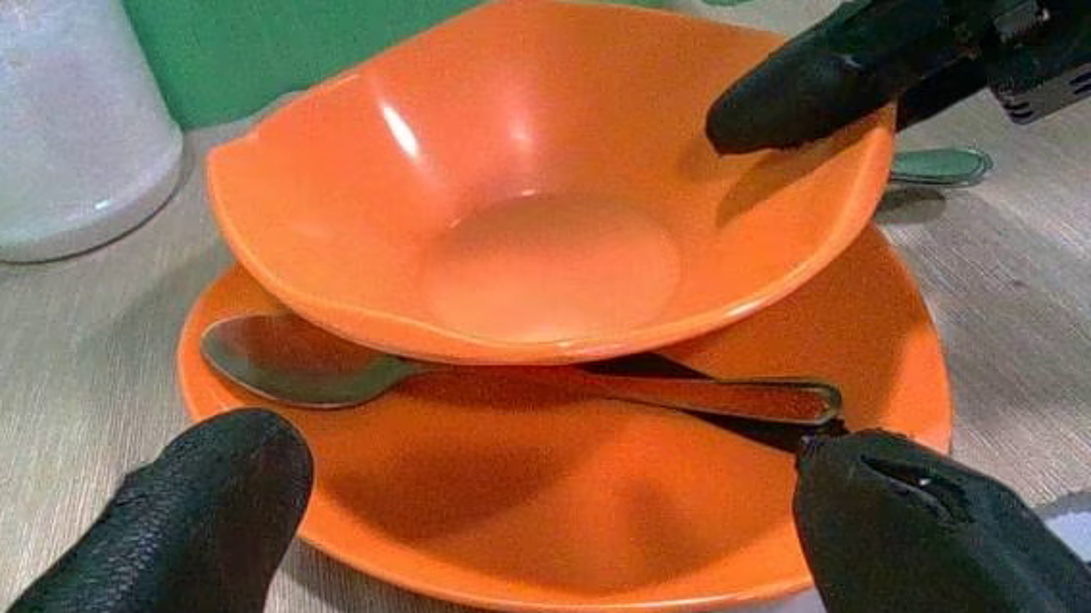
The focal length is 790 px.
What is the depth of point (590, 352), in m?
0.15
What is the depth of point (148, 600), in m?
0.06
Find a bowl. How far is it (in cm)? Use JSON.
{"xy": [504, 191], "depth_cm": 28.7}
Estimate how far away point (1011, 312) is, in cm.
23.1
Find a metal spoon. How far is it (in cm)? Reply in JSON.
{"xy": [273, 354], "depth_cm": 23.9}
